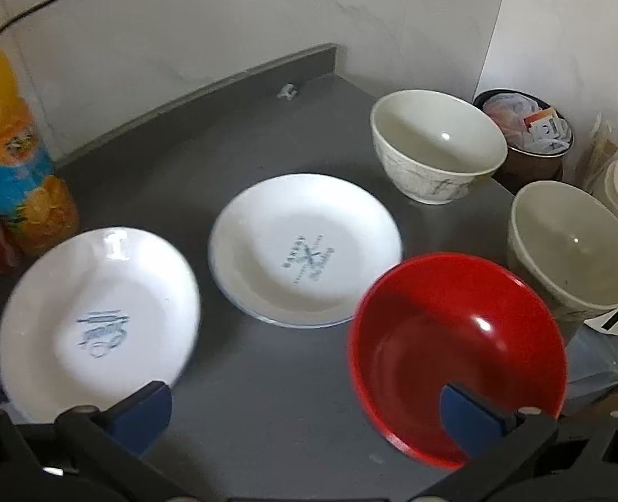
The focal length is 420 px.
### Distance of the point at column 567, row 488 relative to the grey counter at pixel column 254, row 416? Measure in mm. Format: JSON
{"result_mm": 299}

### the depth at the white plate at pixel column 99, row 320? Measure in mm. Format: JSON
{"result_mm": 365}

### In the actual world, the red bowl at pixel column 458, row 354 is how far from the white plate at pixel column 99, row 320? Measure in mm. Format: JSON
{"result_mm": 330}

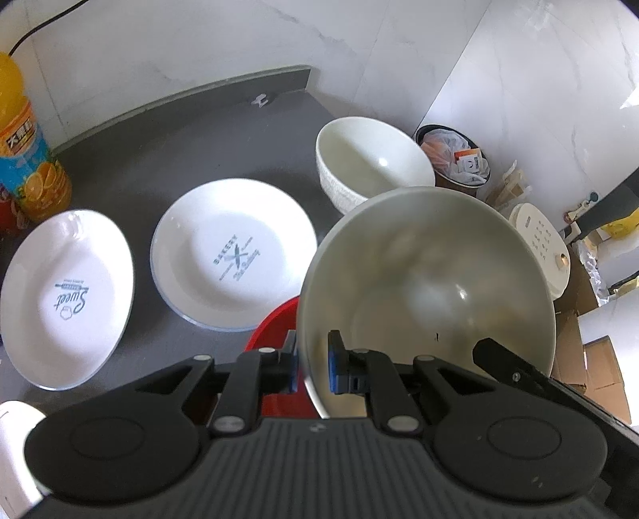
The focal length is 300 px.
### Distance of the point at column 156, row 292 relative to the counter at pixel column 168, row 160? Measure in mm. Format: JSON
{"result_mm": 197}

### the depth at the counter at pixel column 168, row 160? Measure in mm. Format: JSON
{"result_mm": 364}

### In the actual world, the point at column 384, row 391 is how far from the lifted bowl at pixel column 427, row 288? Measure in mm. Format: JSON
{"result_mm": 136}

